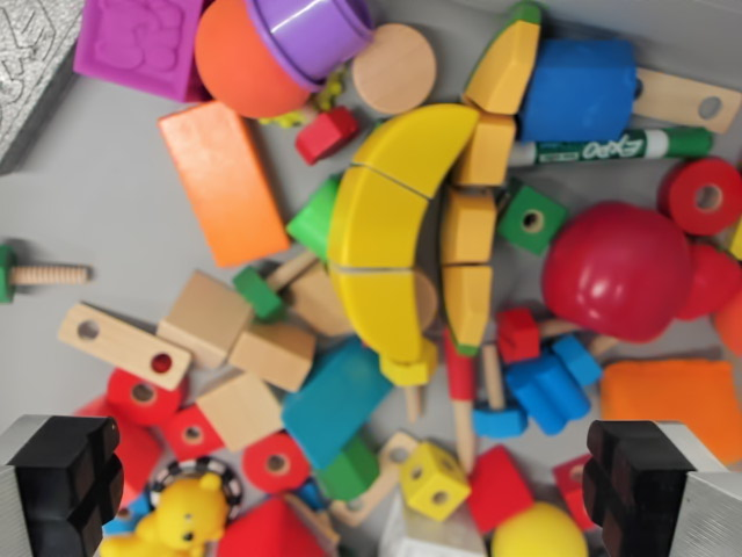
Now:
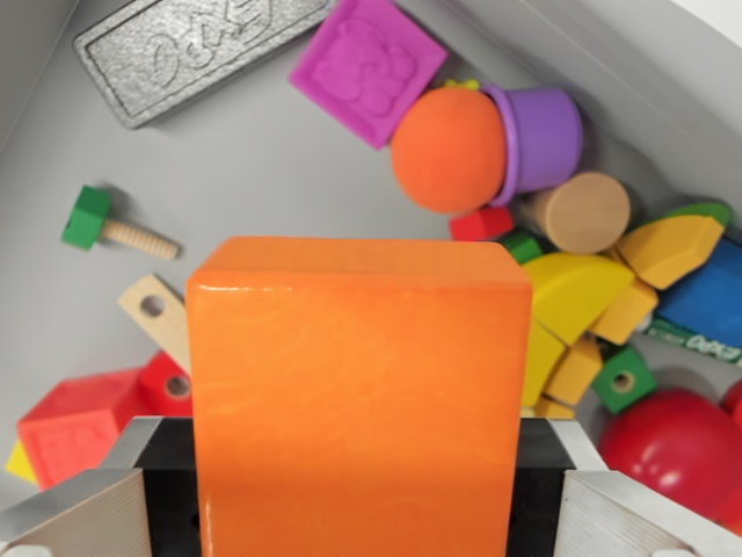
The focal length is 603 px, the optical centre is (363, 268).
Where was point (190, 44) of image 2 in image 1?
[1, 83]
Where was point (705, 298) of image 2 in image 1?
[554, 103]
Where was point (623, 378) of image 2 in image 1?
[532, 218]
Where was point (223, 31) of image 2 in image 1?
[21, 59]
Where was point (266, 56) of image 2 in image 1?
[66, 62]
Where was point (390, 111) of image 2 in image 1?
[178, 59]
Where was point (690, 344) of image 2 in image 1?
[586, 154]
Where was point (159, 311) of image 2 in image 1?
[96, 332]
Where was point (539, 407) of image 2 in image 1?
[456, 277]
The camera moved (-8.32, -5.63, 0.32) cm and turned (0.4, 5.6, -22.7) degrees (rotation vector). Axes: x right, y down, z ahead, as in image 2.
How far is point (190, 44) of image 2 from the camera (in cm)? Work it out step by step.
Match in image 1: (1, 83)
Lens distortion: small
With the camera's turn undone = (1, 83) rotated by (-0.4, -5.6, 22.7) degrees = (26, -67)
Parallax in x = 26 - 190 = -164 px
Pixels from centre = 26 - 363 = -337 px
Depth = (focal length × move right - pixels from centre × move ahead) / parallax = (603 × (-8.32) - (-337) × 0.32) / (-164) = (-5016.96 - (-107.84)) / (-164) = -4909.12 / (-164) = 29.9 cm
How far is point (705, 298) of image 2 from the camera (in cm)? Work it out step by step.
Match in image 1: (554, 103)
Lens distortion: small
With the camera's turn undone = (554, 103) rotated by (-0.4, -5.6, 22.7) degrees = (538, 185)
Parallax in x = 538 - 705 = -167 px
Pixels from centre = 538 - 363 = 175 px
Depth = (focal length × move right - pixels from centre × move ahead) / parallax = (603 × (-8.32) - 175 × 0.32) / (-167) = (-5016.96 - 56) / (-167) = -5072.96 / (-167) = 30.4 cm
